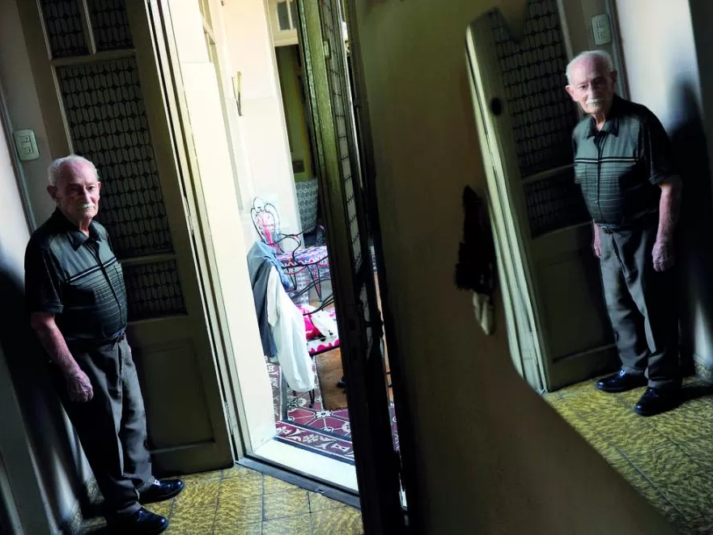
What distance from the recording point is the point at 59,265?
7.53ft

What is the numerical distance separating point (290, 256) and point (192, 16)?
3099 mm

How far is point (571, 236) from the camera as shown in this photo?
427 mm

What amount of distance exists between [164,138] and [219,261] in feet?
2.10

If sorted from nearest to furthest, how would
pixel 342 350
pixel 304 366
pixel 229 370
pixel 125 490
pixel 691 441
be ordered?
pixel 691 441 < pixel 342 350 < pixel 125 490 < pixel 229 370 < pixel 304 366

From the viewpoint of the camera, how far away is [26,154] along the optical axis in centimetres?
257

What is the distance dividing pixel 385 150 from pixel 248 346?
2.38 m

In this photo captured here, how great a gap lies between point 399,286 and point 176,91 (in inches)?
78.8

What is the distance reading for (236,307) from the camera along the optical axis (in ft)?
10.2

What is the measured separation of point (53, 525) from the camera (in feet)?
7.86

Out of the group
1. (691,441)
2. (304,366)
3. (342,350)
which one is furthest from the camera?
(304,366)

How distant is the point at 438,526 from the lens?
3.87 feet

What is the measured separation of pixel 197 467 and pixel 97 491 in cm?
46

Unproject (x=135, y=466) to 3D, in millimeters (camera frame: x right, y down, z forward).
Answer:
(-977, 880, 2667)

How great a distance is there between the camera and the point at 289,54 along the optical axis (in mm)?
8610

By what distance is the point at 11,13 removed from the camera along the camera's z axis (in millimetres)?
2472

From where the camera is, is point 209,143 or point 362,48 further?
point 209,143

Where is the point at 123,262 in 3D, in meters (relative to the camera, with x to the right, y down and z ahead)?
(-1.05, -0.02, 2.71)

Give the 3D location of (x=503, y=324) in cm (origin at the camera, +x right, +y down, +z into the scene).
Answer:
(15, 6, 62)

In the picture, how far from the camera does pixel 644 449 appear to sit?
0.41m

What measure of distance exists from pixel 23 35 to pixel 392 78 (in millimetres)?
2258

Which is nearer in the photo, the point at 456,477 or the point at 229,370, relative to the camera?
the point at 456,477

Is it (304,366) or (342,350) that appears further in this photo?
(304,366)
